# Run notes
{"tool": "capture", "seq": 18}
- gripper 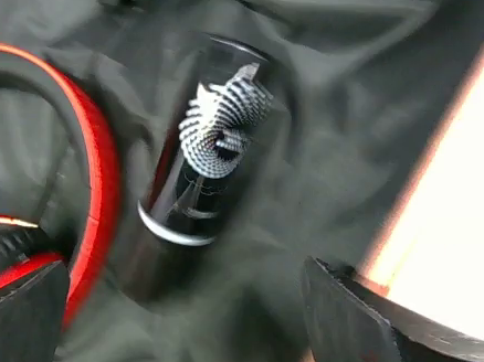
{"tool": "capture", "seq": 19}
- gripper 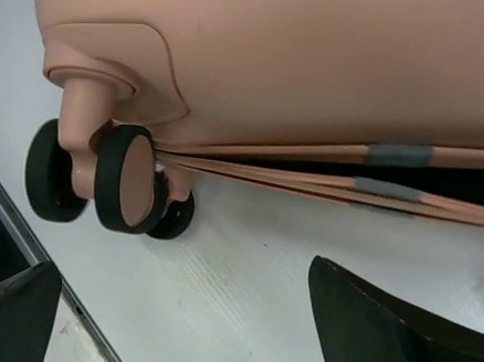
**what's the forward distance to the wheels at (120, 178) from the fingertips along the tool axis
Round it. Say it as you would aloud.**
Six centimetres.

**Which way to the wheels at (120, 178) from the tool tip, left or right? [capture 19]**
Left.

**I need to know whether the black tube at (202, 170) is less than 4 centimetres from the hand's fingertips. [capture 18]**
Nope.

